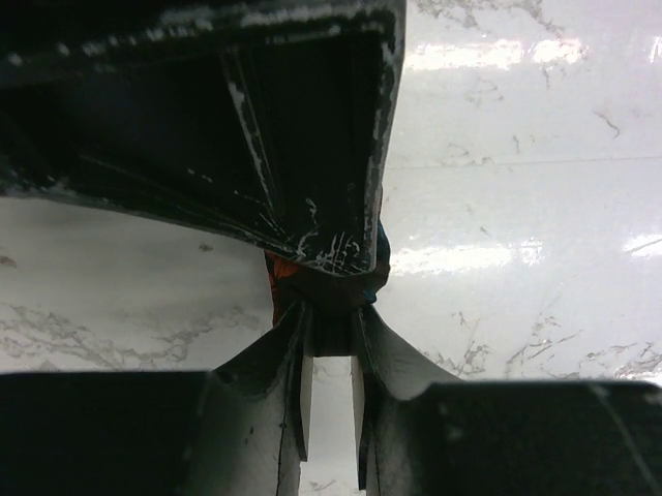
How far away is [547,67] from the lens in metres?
0.148

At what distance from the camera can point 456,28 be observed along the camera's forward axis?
0.144 meters

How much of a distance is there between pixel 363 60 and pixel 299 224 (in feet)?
0.145

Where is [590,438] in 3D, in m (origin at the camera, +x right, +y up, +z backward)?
(0.020, -0.015, -0.032)

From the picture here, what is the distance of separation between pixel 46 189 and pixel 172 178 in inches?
0.84

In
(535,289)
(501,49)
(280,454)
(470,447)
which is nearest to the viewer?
(470,447)

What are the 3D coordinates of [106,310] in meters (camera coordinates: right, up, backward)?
(-0.095, -0.025, -0.166)

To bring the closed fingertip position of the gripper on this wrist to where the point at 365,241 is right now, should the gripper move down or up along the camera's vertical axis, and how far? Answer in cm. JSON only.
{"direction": "up", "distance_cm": 2.1}

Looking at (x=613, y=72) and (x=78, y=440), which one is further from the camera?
(x=613, y=72)

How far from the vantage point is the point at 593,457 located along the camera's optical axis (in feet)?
0.101

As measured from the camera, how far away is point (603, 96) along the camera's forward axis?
0.496 ft

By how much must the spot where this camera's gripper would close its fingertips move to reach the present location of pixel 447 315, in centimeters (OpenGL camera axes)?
(4.8, -0.9, -2.1)

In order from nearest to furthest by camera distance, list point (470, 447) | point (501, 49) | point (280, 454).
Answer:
1. point (470, 447)
2. point (280, 454)
3. point (501, 49)

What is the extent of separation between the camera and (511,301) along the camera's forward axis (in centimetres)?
17.0

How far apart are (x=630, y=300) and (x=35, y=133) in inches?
8.16

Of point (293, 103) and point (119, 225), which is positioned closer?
point (293, 103)

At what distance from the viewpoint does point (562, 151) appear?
156 millimetres

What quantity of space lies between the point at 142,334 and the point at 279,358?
10.7 centimetres

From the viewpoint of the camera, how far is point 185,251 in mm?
161

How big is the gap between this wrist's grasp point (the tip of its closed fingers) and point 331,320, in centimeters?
1.2

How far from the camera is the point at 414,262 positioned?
6.47 inches

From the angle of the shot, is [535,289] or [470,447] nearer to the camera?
[470,447]

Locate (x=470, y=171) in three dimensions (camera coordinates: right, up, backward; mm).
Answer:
(51, 30, -156)

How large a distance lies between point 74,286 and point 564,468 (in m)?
0.181

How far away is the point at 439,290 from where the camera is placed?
16.8 cm

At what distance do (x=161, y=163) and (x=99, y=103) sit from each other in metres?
0.015

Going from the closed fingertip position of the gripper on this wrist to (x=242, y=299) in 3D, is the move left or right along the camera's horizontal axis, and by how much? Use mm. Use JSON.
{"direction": "left", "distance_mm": 37}
